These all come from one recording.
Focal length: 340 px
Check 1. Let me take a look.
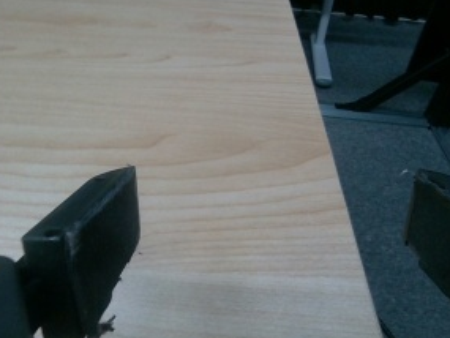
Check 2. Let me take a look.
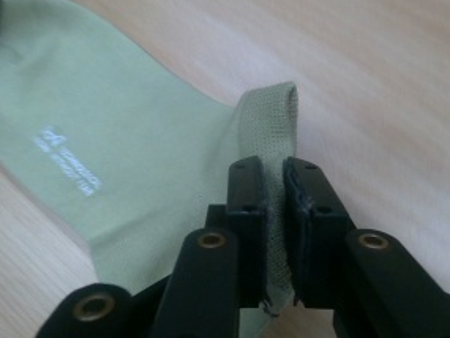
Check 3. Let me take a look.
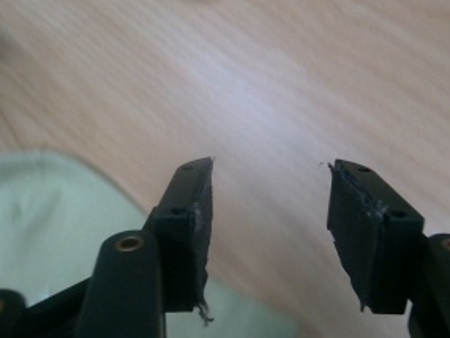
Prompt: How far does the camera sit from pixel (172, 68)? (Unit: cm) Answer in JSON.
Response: {"result_cm": 19.9}

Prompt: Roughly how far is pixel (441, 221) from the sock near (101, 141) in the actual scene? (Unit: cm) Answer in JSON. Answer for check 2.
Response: {"result_cm": 14.0}

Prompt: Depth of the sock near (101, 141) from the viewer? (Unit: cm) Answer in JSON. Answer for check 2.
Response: {"result_cm": 14.2}

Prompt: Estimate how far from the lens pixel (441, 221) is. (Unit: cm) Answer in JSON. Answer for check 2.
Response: {"result_cm": 13.2}

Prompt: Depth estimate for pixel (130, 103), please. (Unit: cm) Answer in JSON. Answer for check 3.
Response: {"result_cm": 19.2}

